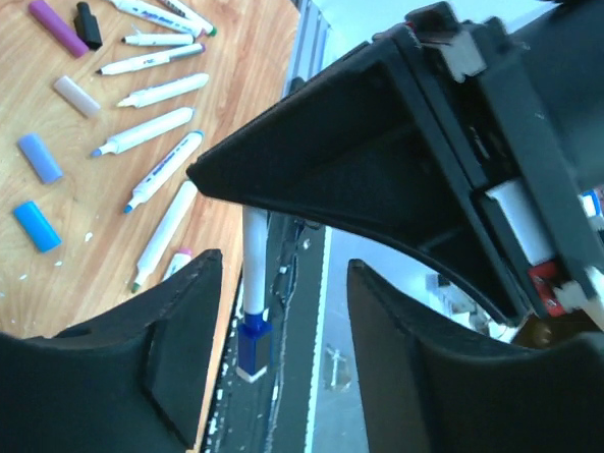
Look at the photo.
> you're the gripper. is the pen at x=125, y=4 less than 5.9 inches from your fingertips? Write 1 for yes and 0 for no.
0
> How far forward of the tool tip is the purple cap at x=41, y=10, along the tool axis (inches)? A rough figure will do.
8 inches
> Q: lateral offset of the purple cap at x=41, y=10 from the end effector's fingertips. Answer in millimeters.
left by 170 millimeters
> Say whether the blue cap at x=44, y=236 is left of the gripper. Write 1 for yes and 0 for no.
1
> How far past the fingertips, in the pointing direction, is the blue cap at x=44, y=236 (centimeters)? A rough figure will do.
5 centimeters
